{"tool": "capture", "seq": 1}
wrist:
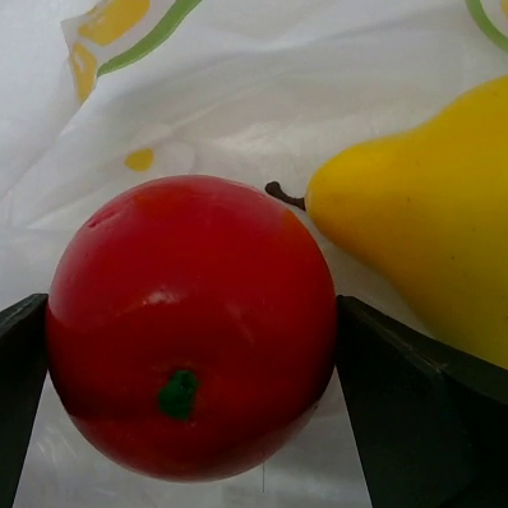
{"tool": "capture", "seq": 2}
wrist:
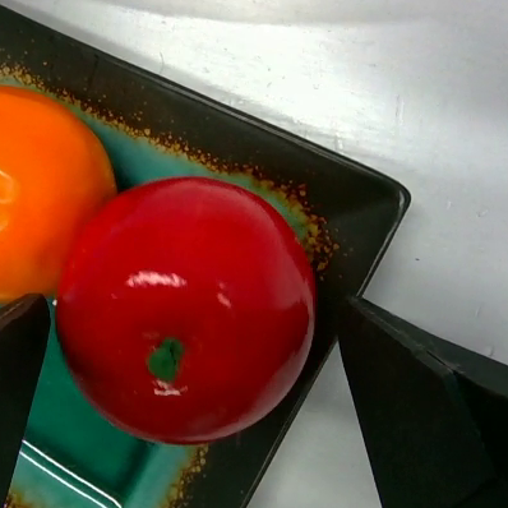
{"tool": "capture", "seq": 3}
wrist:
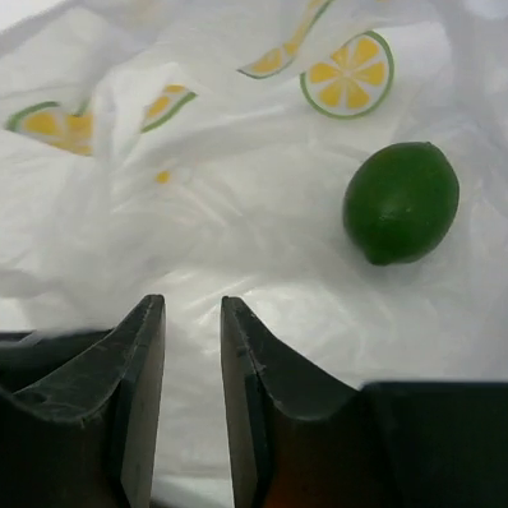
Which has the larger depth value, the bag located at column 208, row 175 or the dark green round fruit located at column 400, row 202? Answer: The bag.
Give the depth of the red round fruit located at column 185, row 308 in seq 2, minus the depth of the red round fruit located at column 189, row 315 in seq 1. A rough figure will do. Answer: 30 millimeters.
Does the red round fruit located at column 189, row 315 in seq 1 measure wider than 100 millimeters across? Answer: No.
